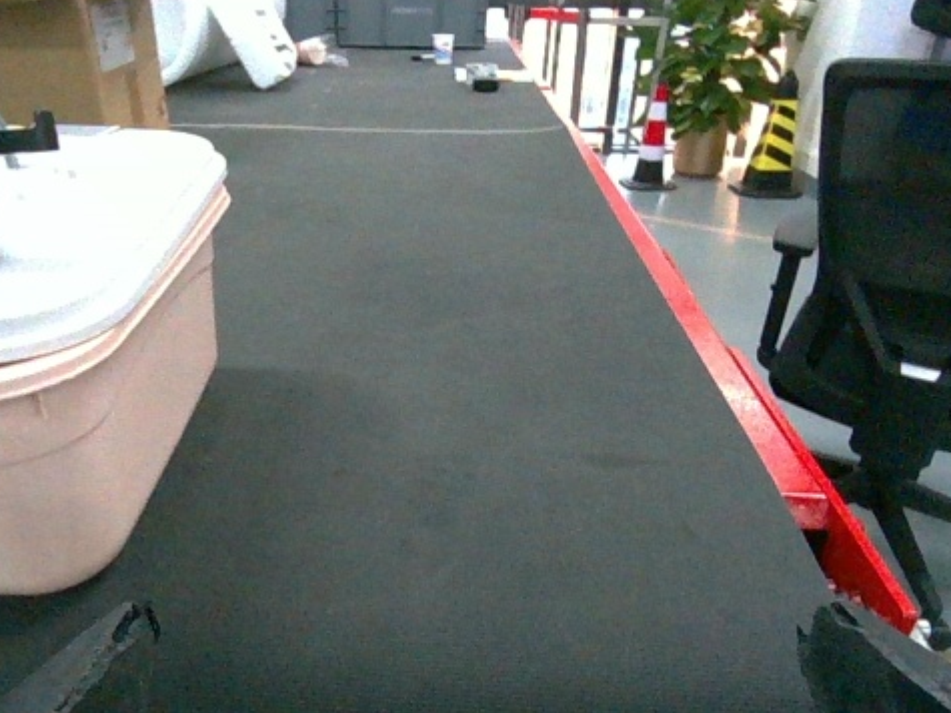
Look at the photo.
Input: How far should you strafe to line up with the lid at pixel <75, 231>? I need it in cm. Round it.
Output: left by 18 centimetres
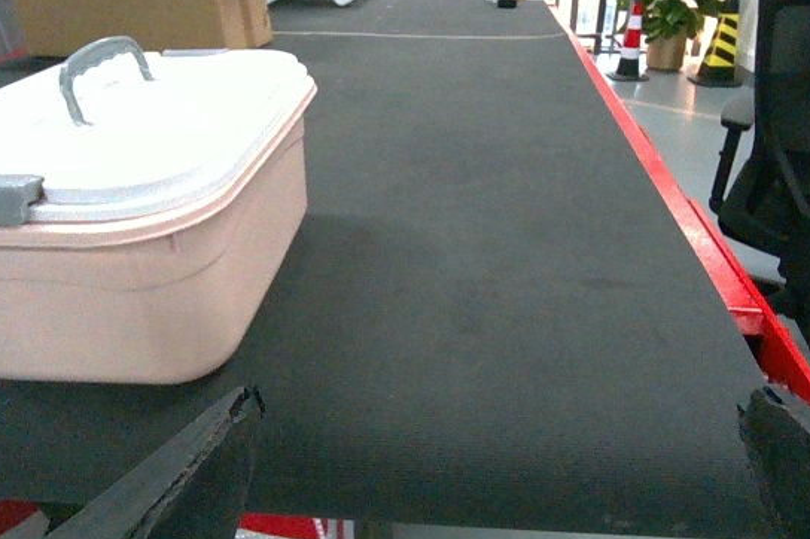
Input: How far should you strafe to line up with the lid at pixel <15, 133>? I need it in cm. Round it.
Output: left by 30 centimetres
